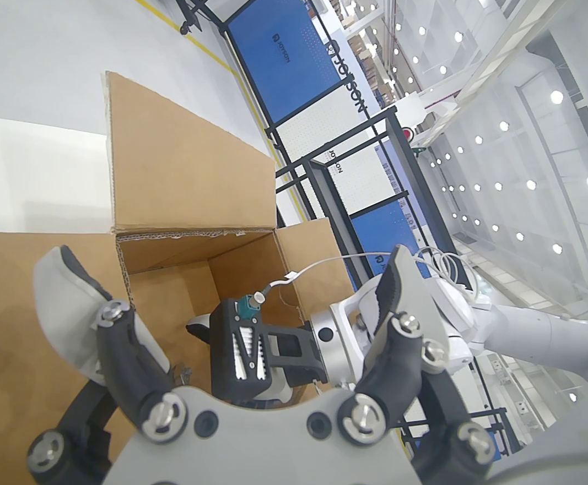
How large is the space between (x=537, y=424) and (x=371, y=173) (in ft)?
15.328

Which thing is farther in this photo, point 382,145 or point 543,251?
point 543,251

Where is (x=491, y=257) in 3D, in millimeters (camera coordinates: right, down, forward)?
(4115, 308, 5788)

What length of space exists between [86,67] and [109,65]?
18.0cm

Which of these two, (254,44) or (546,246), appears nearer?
(254,44)

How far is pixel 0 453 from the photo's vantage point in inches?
3.54

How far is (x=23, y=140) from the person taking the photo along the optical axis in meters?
0.267

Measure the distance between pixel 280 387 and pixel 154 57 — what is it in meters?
2.234

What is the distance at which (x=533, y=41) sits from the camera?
339.8 cm

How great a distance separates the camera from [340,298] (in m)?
0.493

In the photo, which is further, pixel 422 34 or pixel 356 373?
pixel 422 34

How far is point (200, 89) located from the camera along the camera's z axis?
2.121m

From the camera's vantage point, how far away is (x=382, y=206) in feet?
10.150

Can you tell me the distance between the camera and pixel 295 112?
3241mm

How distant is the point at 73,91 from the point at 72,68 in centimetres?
14.3

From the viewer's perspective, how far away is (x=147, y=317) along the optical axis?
13.58 inches

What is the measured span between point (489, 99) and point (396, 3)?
2298 millimetres

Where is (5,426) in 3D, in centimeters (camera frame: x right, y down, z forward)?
(-13.0, 8.5, 9.6)

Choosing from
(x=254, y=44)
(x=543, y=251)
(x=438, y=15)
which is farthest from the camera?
(x=543, y=251)

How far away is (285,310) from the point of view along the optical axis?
0.459m

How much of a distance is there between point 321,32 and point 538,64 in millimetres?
3144

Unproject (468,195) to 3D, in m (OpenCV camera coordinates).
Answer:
(3.615, -0.975, 5.736)

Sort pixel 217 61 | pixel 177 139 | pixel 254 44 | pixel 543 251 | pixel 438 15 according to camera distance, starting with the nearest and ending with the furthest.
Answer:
pixel 177 139
pixel 217 61
pixel 254 44
pixel 438 15
pixel 543 251
